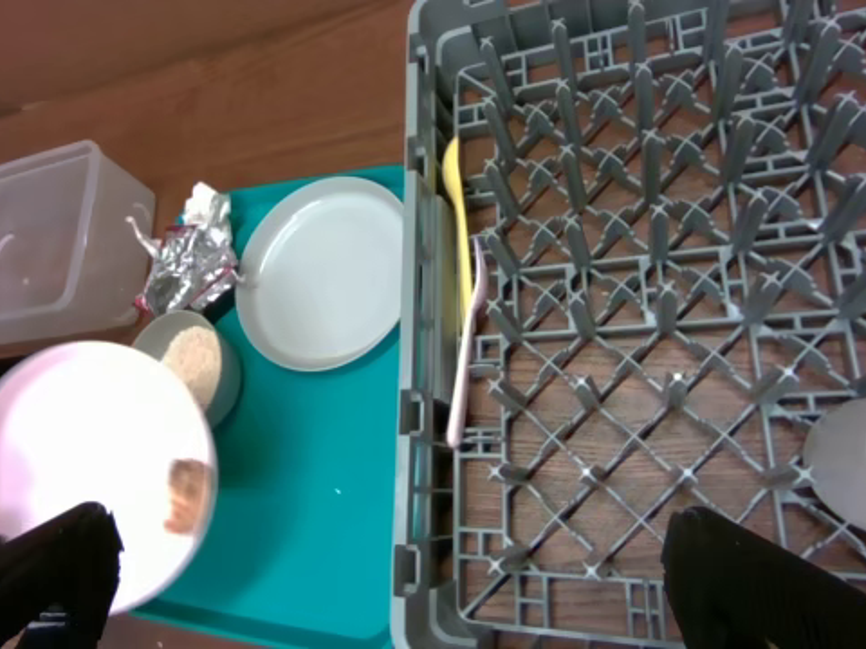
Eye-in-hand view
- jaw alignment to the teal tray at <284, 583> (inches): left by 3.5, down by 12.8
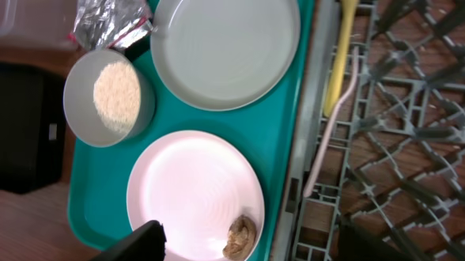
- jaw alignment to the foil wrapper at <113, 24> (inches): left by 6.6, up by 2.8
